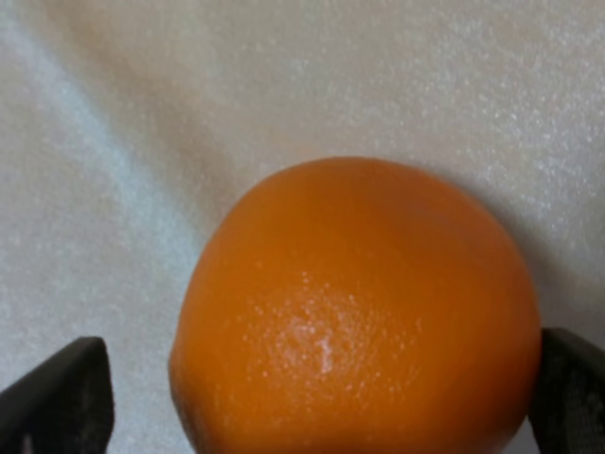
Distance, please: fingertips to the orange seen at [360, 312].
30 mm

